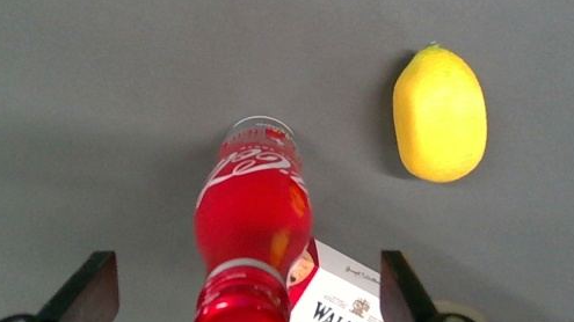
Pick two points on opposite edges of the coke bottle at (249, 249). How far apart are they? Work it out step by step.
Actual size ~ 4.2 cm
Edges: (198, 249), (305, 250)
Apparent size = sqrt((305 - 198)**2 + (250 - 249)**2) = 107 px
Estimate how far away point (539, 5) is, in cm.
29.0
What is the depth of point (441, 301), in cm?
32.4
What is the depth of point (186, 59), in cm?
29.1
